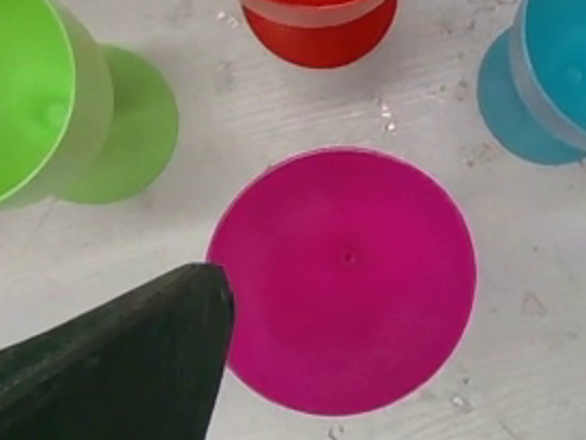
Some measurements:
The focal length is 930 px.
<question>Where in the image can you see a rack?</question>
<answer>I'd need a view that shows the rack, and this one doesn't.</answer>
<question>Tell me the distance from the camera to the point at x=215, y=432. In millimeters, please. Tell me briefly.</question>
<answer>I'd estimate 466 mm.</answer>
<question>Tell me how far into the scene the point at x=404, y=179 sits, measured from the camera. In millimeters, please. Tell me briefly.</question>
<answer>I'd estimate 292 mm.</answer>
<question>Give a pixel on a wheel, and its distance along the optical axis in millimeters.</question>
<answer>I don't see a wheel.</answer>
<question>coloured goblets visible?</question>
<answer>yes</answer>
